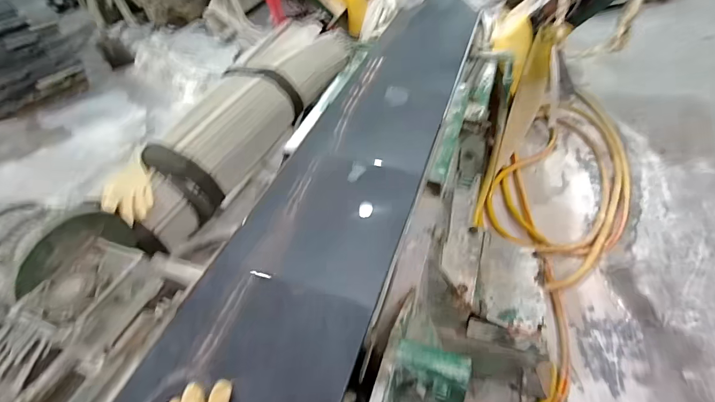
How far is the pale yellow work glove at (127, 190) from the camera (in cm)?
95.2
